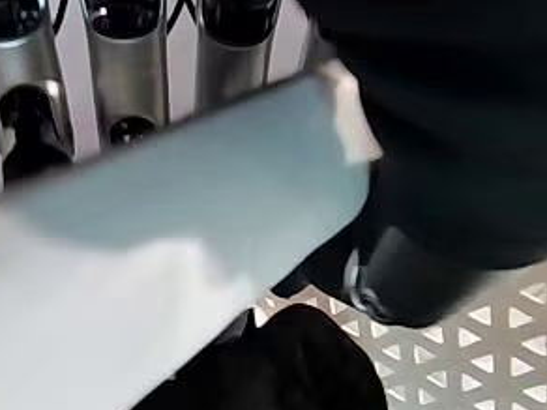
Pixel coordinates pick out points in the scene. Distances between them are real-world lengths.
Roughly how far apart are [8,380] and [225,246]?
3.5 centimetres

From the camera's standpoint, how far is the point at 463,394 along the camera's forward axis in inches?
9.88

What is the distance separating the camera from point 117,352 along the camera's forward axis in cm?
7.3

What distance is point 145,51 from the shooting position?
0.403 feet

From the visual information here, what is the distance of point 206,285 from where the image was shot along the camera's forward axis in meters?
0.083

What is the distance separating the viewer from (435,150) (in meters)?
0.077

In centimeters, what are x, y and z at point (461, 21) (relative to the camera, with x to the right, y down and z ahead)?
(1.7, -1.7, 5.8)

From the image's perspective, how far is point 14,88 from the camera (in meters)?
0.123

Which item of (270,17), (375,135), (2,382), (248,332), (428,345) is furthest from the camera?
(428,345)

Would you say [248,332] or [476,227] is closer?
[476,227]

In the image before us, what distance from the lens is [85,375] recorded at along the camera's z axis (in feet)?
0.229

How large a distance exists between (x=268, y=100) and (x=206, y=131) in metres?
0.013

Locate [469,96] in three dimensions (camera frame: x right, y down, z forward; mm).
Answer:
(20, -11, 65)

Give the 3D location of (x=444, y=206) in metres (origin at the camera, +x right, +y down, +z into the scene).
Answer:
(0.024, 0.000, 0.087)

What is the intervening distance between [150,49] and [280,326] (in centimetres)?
10.8

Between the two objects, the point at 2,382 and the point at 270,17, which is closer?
the point at 2,382

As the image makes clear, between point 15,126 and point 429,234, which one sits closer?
point 429,234

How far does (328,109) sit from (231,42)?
2.7 cm

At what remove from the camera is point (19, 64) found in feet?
0.392

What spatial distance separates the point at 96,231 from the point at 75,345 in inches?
0.57

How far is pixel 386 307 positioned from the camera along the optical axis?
120mm

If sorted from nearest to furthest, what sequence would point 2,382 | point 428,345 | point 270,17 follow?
point 2,382 < point 270,17 < point 428,345
